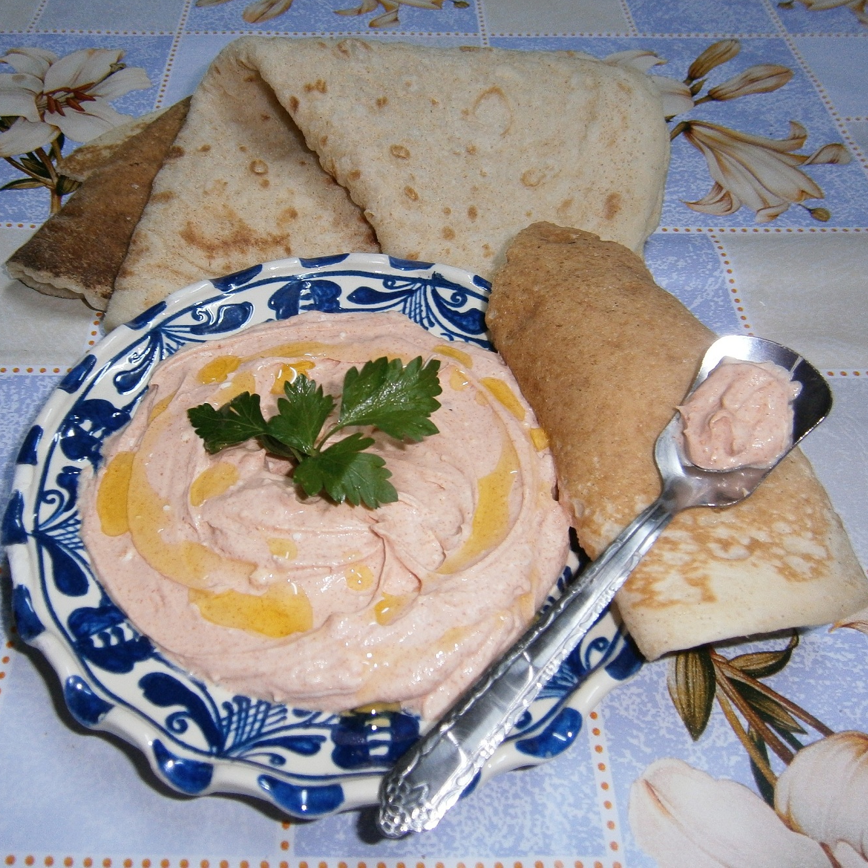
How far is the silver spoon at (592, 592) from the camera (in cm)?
25.9
